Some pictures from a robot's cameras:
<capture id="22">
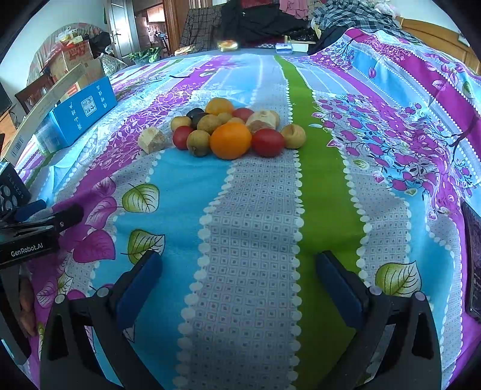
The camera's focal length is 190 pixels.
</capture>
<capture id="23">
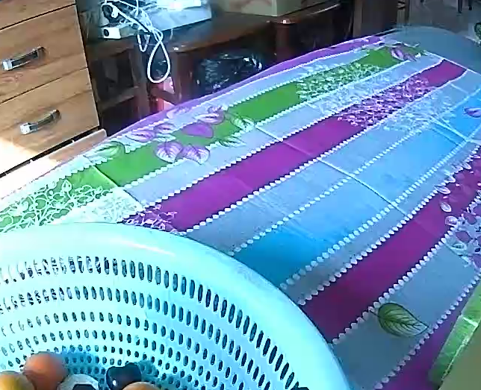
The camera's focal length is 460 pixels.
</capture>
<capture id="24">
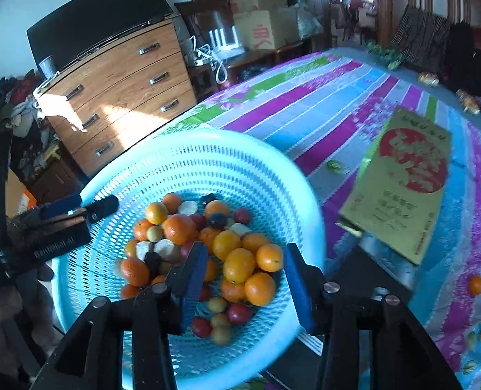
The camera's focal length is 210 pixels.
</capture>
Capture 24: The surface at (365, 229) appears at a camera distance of 0.200 m.
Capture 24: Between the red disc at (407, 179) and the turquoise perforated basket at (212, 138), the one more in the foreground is the red disc.
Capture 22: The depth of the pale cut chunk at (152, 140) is 0.171 m.
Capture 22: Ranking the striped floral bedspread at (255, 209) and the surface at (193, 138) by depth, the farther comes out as the surface at (193, 138).
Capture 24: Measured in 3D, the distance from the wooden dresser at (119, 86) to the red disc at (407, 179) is 1.137 m.
